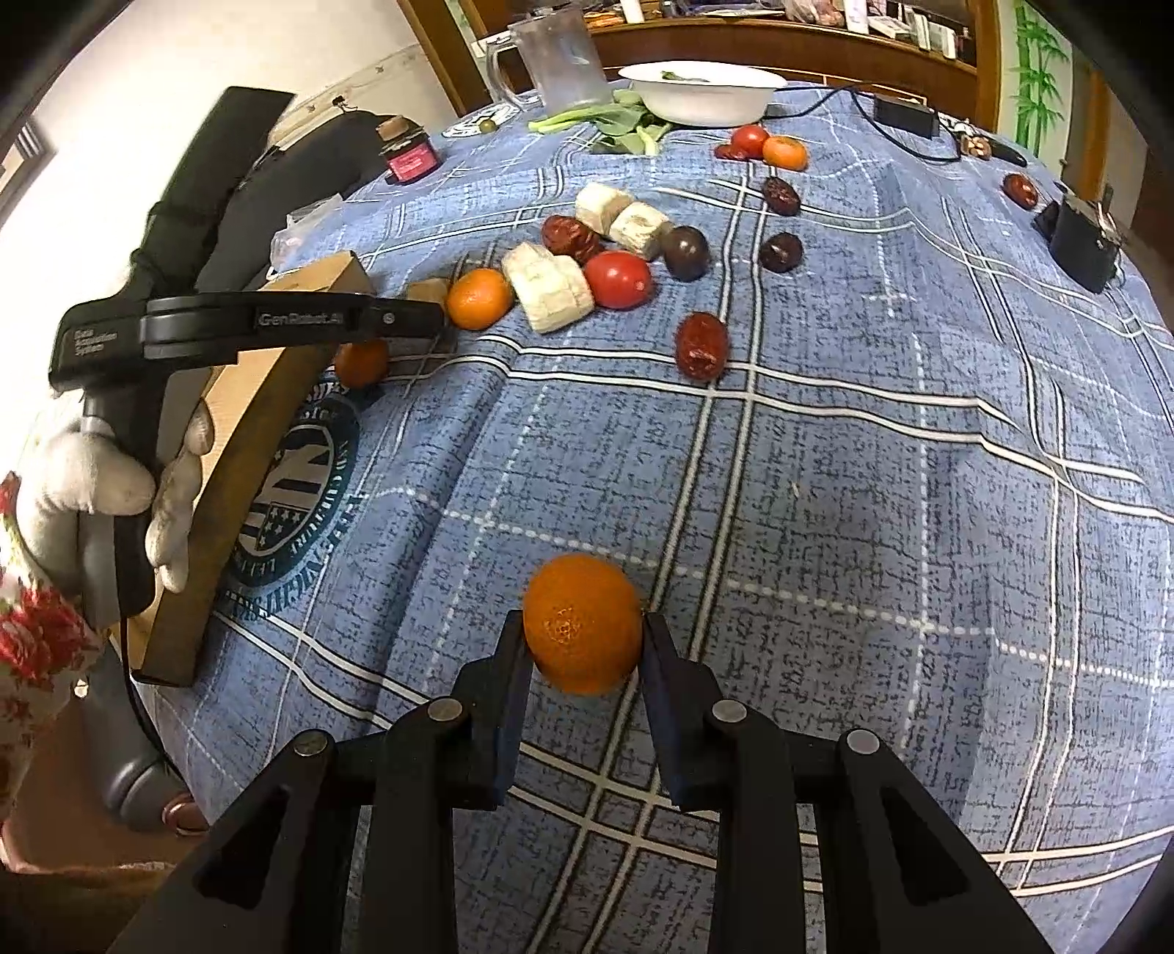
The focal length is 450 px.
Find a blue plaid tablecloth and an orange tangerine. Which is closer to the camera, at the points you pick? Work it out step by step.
Blue plaid tablecloth: pixel (844, 477), depth ≈ 13.5 cm
Orange tangerine: pixel (582, 635), depth ≈ 9.8 cm
Compare the depths: 9.8 < 13.5
Closer to the camera: orange tangerine
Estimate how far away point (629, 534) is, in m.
0.150
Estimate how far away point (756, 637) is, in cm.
12.3
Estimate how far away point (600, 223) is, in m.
0.207
